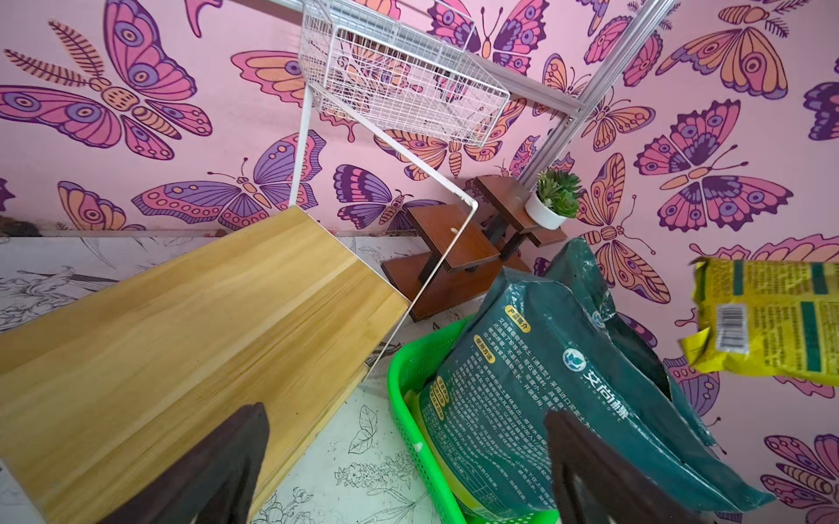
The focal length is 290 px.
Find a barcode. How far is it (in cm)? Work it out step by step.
Position in the image: (732, 326)
Edge pixels: (732, 304), (732, 352)
Size in pixels = 352 − 304 = 48 px
Real size ≈ 3.7 cm
Depth = focal length × real size / size in pixels = 290 × 3.7 / 48 = 22.4 cm
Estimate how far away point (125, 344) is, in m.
0.222
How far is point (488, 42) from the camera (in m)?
0.537
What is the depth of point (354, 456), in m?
0.414
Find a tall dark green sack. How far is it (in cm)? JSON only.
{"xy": [546, 352], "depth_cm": 27.9}
